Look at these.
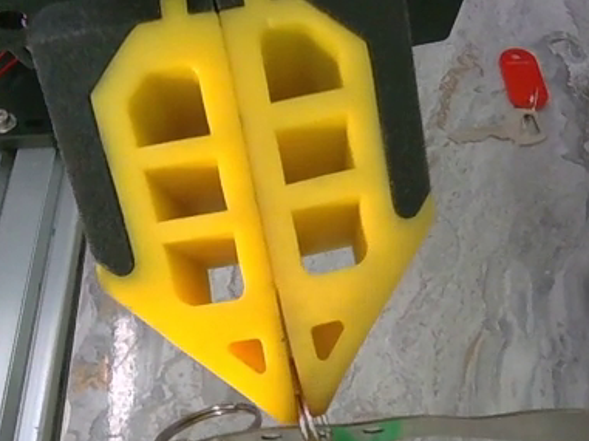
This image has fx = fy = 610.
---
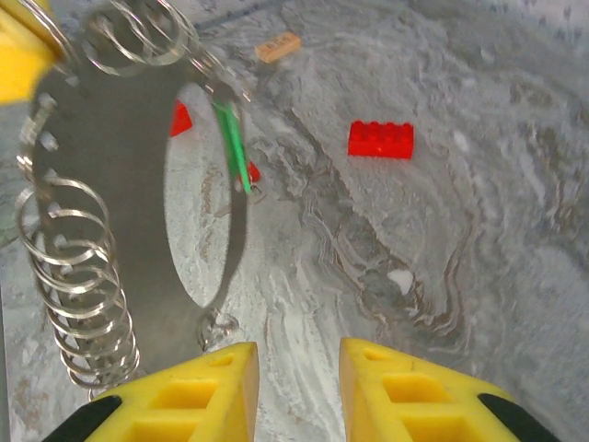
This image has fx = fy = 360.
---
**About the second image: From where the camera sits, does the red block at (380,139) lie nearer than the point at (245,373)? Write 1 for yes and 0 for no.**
0

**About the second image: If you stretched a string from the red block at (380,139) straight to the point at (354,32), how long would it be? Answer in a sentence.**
Taking depth into account, the red block at (380,139) and the point at (354,32) are 0.270 metres apart.

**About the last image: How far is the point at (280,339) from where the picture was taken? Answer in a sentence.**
Along the camera's viewing axis, the point at (280,339) is 0.262 metres out.

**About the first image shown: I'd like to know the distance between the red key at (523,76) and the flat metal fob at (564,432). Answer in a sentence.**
The straight-line distance between the red key at (523,76) and the flat metal fob at (564,432) is 0.204 metres.

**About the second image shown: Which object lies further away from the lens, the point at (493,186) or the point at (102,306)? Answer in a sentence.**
Comparing the point at (493,186) with the point at (102,306), the object at greater depth is the point at (493,186).

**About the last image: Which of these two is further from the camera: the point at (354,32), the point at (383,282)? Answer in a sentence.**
Of the point at (354,32) and the point at (383,282), the camera is farther from the point at (354,32).

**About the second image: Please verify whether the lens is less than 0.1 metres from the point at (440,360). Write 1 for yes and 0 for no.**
0

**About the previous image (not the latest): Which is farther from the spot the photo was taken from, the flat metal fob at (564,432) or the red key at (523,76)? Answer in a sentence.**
Given the flat metal fob at (564,432) and the red key at (523,76), the farther one from the lens is the red key.

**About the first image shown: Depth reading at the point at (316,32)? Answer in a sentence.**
From where the picture was taken, the point at (316,32) is about 0.085 metres away.

